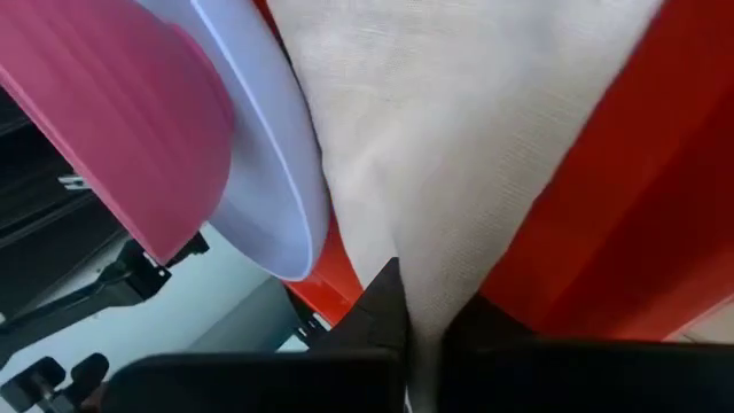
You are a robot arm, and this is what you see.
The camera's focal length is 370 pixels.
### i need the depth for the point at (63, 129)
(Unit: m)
Around 0.12 m

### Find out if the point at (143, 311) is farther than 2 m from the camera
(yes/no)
Yes

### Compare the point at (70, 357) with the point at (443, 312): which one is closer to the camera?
The point at (443, 312)

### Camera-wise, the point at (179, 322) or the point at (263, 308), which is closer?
The point at (179, 322)

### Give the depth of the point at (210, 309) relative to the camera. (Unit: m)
Around 3.26 m

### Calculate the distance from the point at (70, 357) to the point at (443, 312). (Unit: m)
Around 3.35 m

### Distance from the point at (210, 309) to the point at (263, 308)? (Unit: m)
Around 0.49 m

